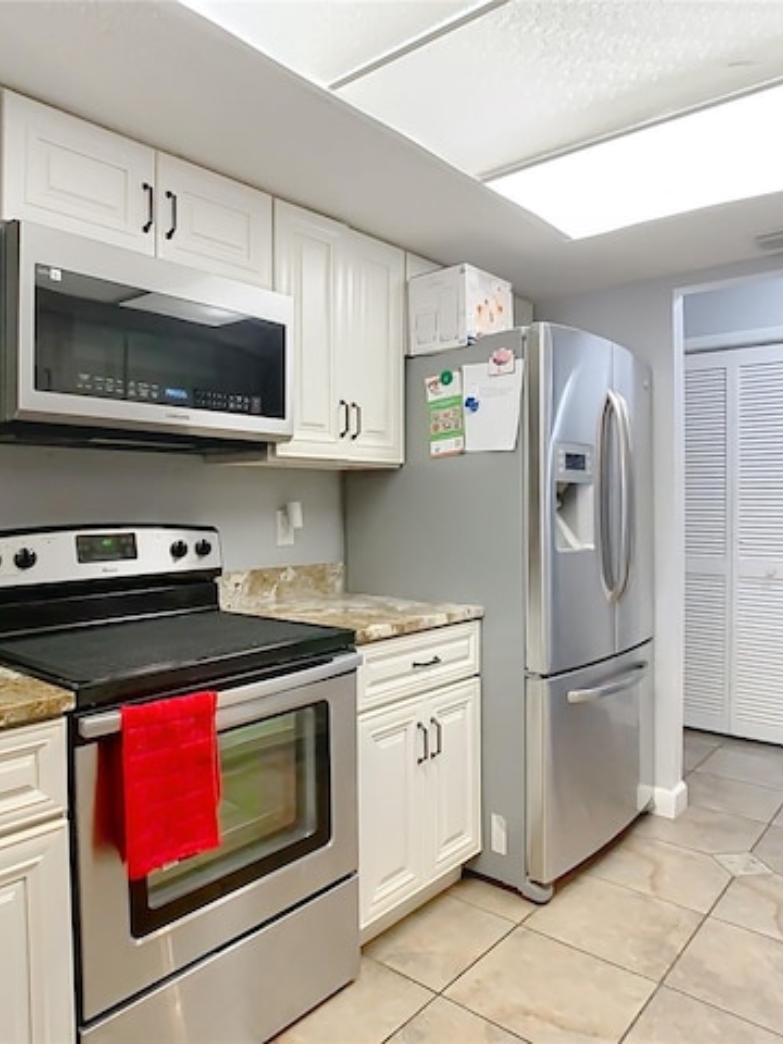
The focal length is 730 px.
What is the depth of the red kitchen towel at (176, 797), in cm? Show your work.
Edge pixels: (169, 698), (173, 866)
Real size ~ 32.6 cm
Size in pixels = sqrt((173 - 169)**2 + (866 - 698)**2) = 168 px
Distance = focal length * real size / size in pixels = 730 * 32.6 / 168 = 141.7 cm
